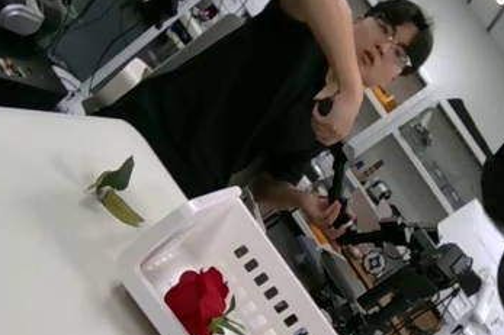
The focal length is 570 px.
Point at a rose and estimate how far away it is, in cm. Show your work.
Location: (196, 300)
Opposite edges: (180, 276), (217, 318)
Span in pixels = √((217 − 180)² + (318 − 276)²) = 56 px
Actual span ≈ 6.1 cm
Depth = focal length × actual span / span in pixels = 570 × 6.1 / 56 = 62.1 cm
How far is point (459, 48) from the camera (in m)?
5.595
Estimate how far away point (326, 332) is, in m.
0.841
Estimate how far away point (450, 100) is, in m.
5.577
